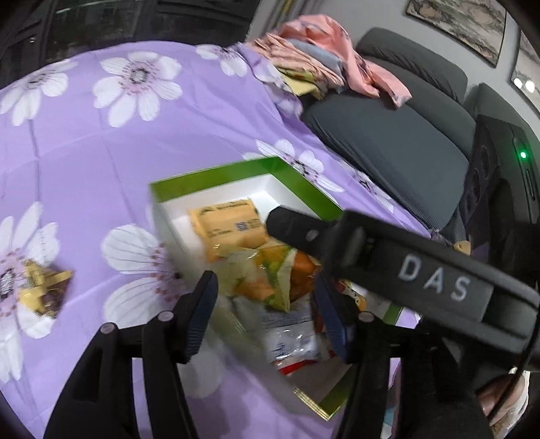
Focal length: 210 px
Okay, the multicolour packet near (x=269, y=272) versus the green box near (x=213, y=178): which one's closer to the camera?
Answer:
The multicolour packet
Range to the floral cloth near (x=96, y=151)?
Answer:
11.5 inches
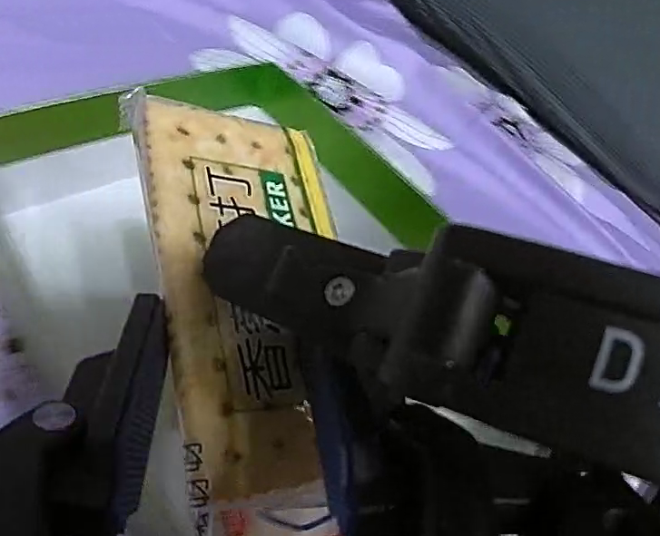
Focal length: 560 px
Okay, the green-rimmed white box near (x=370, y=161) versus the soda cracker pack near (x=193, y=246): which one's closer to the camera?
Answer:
The soda cracker pack
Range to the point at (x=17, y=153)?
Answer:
9.3 inches
